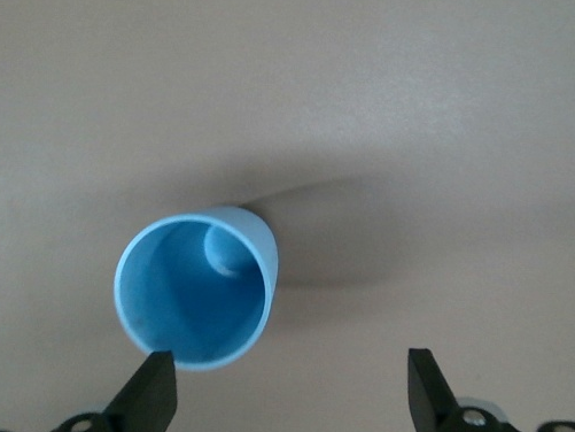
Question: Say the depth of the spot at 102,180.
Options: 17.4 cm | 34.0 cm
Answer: 34.0 cm

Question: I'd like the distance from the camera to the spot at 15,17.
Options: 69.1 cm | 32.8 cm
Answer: 32.8 cm

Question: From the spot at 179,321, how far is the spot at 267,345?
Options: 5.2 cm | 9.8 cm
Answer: 9.8 cm

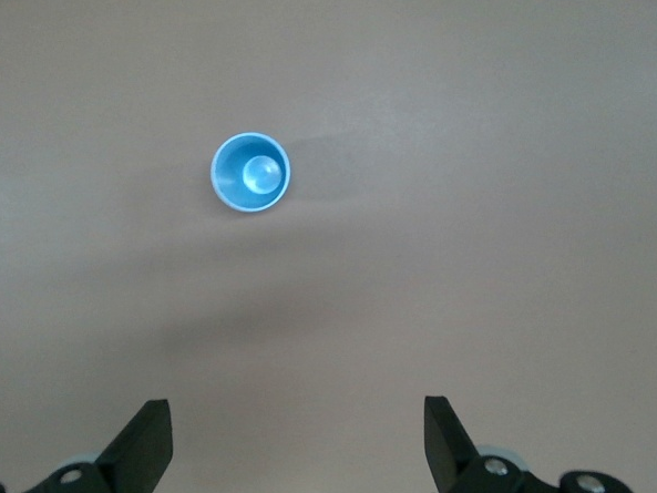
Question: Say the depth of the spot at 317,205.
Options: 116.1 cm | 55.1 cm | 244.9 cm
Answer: 55.1 cm

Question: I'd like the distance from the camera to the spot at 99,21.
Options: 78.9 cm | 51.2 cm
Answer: 51.2 cm

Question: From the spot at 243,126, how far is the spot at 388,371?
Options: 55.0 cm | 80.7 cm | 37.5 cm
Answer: 37.5 cm

